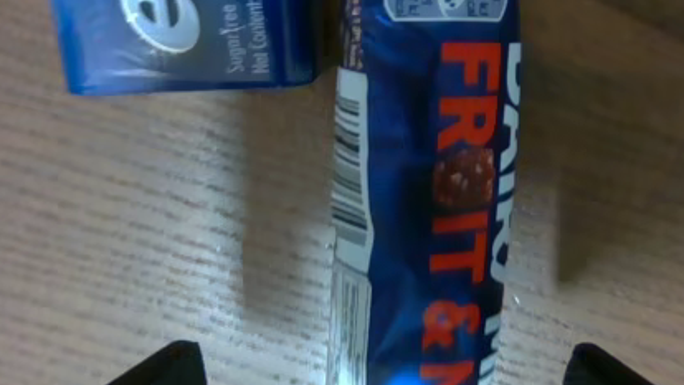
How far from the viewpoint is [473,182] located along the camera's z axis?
7.4 centimetres

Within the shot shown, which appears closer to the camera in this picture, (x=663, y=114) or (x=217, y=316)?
(x=663, y=114)

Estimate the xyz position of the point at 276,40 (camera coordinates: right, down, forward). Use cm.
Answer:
(-0.9, -2.2, 7.8)

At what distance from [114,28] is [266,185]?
0.134 feet

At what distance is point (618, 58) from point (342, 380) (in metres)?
0.074

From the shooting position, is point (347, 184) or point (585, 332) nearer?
point (347, 184)

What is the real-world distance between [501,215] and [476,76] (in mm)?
21

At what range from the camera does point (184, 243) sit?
4.51 inches

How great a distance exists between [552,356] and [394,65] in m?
0.077

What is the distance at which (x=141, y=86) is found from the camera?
0.082m

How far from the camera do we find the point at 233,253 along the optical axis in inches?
4.48

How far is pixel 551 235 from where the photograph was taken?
0.104m

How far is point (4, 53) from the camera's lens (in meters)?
0.107

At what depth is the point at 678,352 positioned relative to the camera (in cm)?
10.8

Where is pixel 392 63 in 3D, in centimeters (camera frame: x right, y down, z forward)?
(0.7, -1.7, 6.9)

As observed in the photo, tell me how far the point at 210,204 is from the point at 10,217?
1.73 inches

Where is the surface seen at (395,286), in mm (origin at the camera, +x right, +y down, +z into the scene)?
(8, 14, 79)

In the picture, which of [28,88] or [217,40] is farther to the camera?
[28,88]

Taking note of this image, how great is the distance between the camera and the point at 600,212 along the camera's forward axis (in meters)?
0.101

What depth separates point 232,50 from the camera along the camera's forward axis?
78mm

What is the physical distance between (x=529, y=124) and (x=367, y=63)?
0.042 meters
